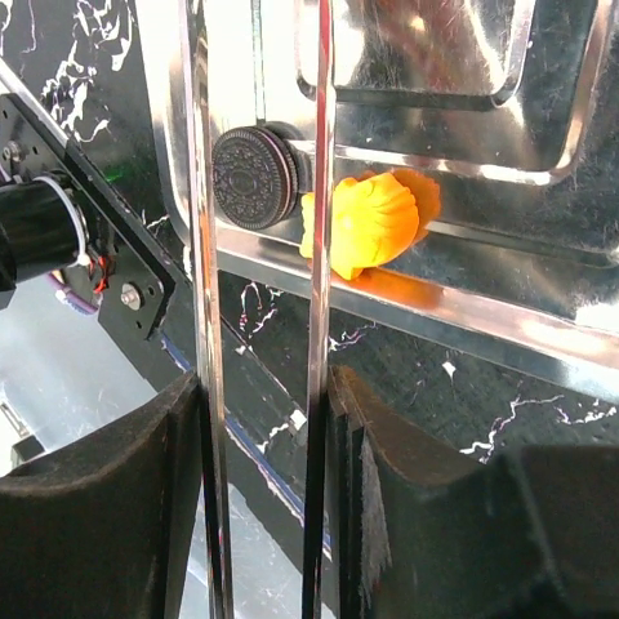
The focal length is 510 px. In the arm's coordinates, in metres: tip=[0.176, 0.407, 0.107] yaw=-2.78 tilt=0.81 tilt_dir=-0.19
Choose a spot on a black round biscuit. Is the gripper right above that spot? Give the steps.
Black round biscuit: pixel (255, 173)
Where the gripper would land: (409, 283)
Offset right in the image: about -0.072 m
Offset up in the image: about 0.035 m
Image right, in the arm's axes = (cos(yaw), sin(yaw)) = (cos(-2.78), sin(-2.78)) = (-0.935, -0.354)
Image up, in the arm's axes = (-sin(yaw), cos(yaw)) = (0.354, -0.935)
Move = offset right * image right + offset up * image up = -0.072 * (-0.935, -0.354) + 0.035 * (0.354, -0.935) = (0.080, -0.007) m
New position = tip + move = (0.176, 0.407) + (0.080, -0.007) = (0.256, 0.400) m
Distance to move = sqrt(0.080^2 + (-0.007)^2) = 0.080 m
Lined up (within 0.02 m)? 0.080 >= 0.02, so no
